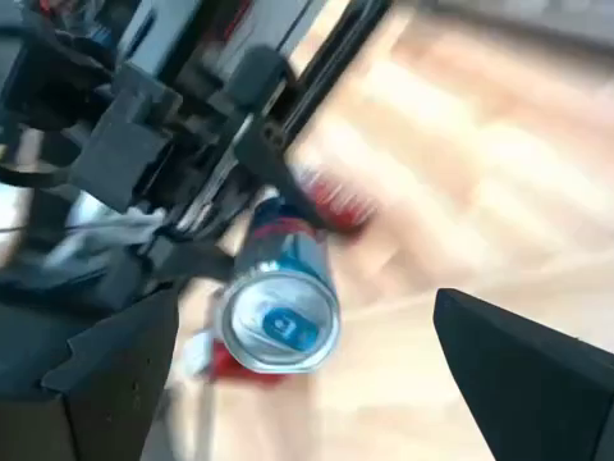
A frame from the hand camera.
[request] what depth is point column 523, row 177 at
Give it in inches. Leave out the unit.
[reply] 16.5
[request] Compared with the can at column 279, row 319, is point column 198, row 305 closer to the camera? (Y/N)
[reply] N
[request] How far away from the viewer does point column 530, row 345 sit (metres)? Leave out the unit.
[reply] 0.076
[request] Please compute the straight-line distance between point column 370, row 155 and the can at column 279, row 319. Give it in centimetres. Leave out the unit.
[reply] 43.3
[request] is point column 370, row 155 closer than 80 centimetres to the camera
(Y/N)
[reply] Y
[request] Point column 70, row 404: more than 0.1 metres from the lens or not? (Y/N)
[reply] N
